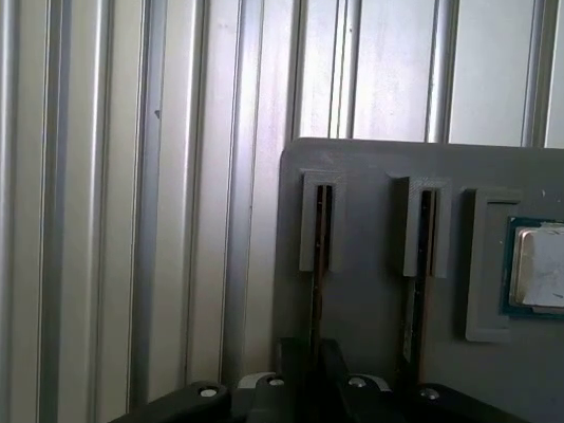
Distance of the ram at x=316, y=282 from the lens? Approximately 160 mm.
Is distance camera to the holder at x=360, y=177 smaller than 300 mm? Yes.
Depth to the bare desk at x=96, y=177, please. Approximately 172 mm.
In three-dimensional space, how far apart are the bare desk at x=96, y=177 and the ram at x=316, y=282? Approximately 100 mm.
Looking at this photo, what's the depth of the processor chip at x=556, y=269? Approximately 152 mm.
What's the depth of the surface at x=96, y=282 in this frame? Approximately 173 mm.
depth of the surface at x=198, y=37 Approximately 171 mm.
